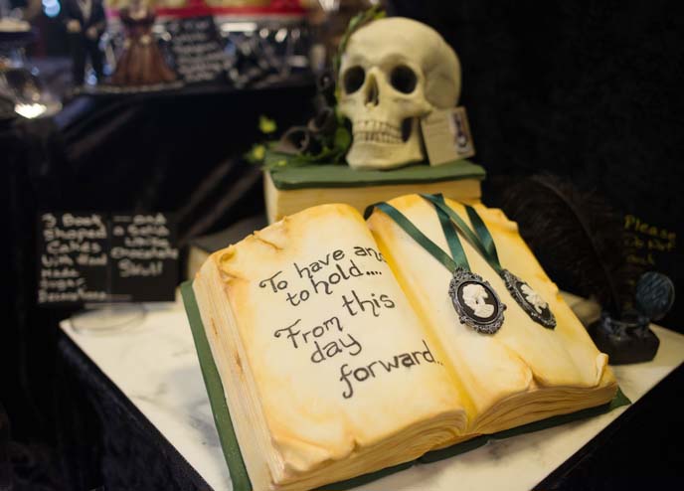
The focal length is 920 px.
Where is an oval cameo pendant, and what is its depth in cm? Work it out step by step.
Pixel: (476, 302)
Edge pixels: (454, 271), (496, 330)
Apparent size = sqrt((496 - 454)^2 + (330 - 271)^2) = 72 px
Real size: about 5.3 cm
Depth = focal length * real size / apparent size = 920 * 5.3 / 72 = 67.7 cm
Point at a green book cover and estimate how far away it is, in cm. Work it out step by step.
Pixel: (366, 176)
Edge pixels: (270, 176), (483, 172)
Apparent size = sqrt((483 - 270)^2 + (176 - 172)^2) = 213 px
Real size: about 19.4 cm
Depth = focal length * real size / apparent size = 920 * 19.4 / 213 = 83.8 cm
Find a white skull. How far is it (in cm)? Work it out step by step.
Pixel: (394, 88)
Edge pixels: (372, 166), (414, 21)
Apparent size = sqrt((414 - 372)^2 + (166 - 21)^2) = 151 px
Real size: about 14.2 cm
Depth = focal length * real size / apparent size = 920 * 14.2 / 151 = 86.5 cm
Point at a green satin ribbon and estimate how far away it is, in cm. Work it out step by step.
Pixel: (426, 239)
Edge pixels: (374, 204), (469, 266)
Apparent size = sqrt((469 - 374)^2 + (266 - 204)^2) = 113 px
Real size: about 8.9 cm
Depth = focal length * real size / apparent size = 920 * 8.9 / 113 = 72.5 cm
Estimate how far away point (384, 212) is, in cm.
74.2
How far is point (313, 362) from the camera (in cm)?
64.3
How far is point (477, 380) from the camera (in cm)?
66.0
